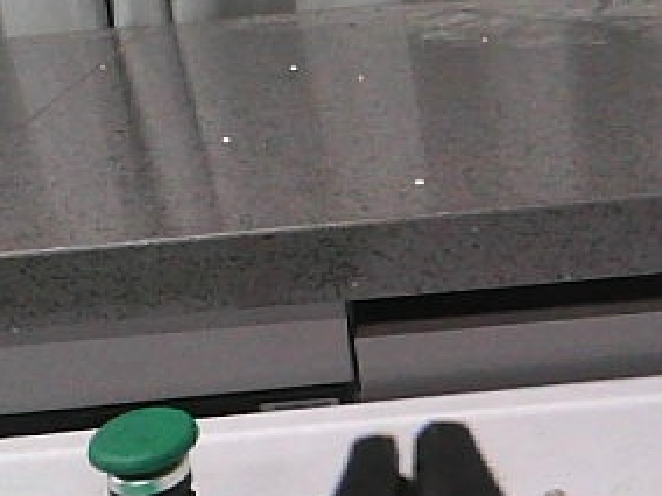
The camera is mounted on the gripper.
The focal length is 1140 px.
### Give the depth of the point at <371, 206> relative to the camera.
It's roughly 55 centimetres from the lens.

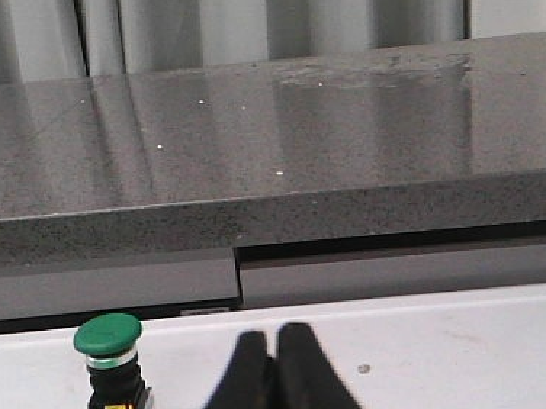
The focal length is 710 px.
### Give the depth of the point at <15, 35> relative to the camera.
It's roughly 111 centimetres from the lens.

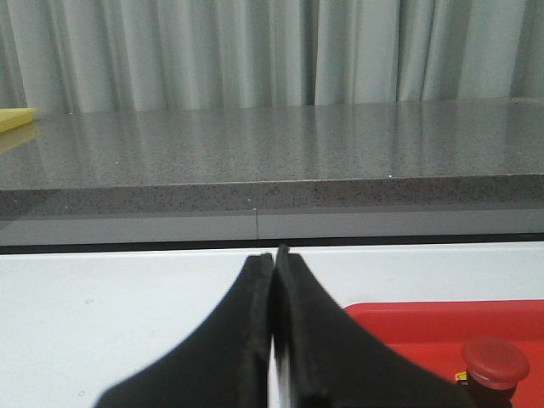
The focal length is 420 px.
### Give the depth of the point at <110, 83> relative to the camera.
It's roughly 115 centimetres from the lens.

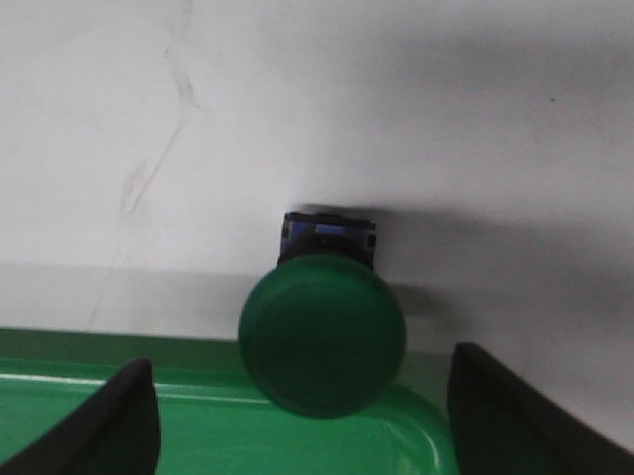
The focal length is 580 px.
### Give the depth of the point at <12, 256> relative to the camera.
It's roughly 21 centimetres from the lens.

